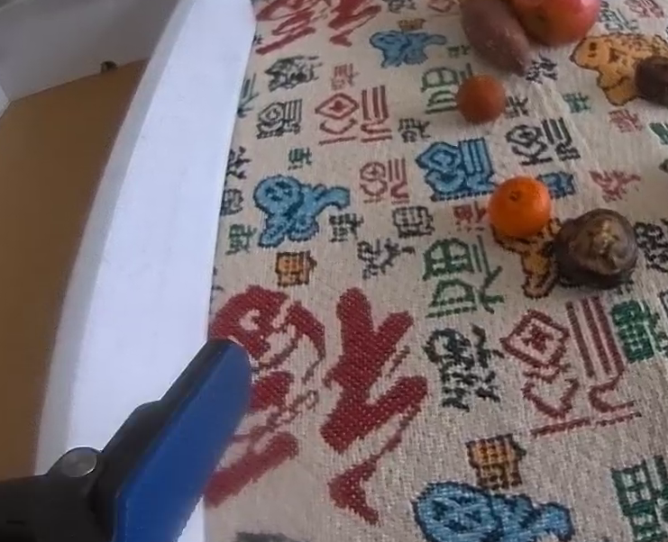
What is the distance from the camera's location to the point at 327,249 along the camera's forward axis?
0.309m

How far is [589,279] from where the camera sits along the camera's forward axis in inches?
9.54

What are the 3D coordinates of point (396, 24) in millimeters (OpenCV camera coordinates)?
(47, -208, 439)

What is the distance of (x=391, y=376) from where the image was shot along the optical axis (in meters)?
0.255

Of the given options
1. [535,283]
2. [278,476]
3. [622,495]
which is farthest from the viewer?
[535,283]

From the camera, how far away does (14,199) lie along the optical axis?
0.409m

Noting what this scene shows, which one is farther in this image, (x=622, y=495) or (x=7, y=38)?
(x=7, y=38)

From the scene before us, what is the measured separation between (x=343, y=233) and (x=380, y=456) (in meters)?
0.129

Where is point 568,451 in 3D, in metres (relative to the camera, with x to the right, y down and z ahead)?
(0.094, 0.080, 0.212)

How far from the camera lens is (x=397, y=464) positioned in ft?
0.756

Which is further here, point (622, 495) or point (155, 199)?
point (155, 199)

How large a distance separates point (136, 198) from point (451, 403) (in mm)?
165

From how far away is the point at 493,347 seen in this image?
0.822ft

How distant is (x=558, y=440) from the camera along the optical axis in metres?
0.216

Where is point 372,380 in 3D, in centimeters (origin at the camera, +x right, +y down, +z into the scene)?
(1.7, 5.1, 25.7)

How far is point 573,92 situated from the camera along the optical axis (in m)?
0.338

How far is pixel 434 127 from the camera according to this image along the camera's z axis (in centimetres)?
34.9

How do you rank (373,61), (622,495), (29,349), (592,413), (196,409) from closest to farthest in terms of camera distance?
(196,409)
(622,495)
(592,413)
(29,349)
(373,61)

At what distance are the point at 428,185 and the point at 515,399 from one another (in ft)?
0.460

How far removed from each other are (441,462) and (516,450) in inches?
1.26

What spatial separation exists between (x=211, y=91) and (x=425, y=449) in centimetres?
25.9

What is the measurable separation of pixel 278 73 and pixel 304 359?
0.254 meters
